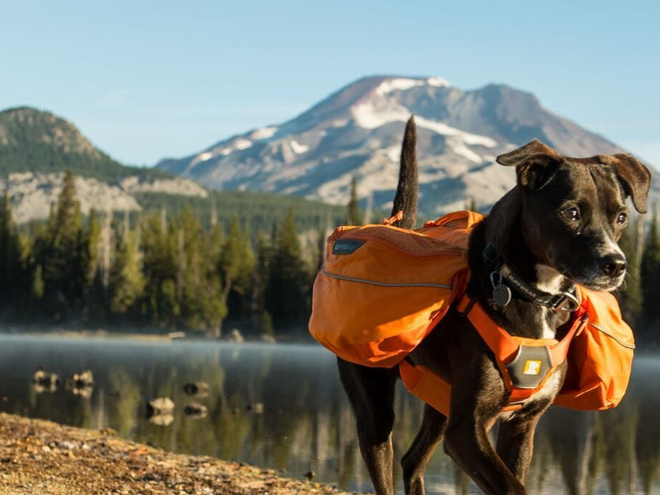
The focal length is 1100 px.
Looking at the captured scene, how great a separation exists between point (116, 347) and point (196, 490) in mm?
70886

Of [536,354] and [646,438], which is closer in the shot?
[536,354]

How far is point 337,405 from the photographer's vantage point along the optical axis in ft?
77.7

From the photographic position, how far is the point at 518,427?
5863mm

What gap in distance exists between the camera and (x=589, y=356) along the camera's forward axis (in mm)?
6049

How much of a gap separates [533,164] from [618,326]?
1.47 meters

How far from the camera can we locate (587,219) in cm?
520

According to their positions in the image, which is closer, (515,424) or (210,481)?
(515,424)

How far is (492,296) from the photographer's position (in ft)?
17.8

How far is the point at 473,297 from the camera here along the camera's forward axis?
18.3 ft

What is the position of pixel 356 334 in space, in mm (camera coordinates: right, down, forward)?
(142, 471, 5920)

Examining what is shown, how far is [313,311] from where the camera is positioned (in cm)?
666

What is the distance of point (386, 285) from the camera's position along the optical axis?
5.88m

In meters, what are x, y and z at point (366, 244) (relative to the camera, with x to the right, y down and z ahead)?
(0.21, -0.02, 6.31)

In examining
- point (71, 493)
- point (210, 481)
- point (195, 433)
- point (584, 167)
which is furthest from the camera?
point (195, 433)

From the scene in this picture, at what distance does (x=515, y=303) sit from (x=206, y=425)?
496 inches

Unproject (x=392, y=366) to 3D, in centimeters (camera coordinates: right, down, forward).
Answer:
(35, 66, 614)

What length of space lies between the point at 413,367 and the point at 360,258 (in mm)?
707

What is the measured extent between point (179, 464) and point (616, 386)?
585 centimetres

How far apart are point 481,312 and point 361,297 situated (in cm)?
77

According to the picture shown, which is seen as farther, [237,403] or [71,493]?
[237,403]

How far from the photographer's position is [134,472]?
32.9 feet

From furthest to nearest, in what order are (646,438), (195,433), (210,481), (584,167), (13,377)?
(13,377), (646,438), (195,433), (210,481), (584,167)
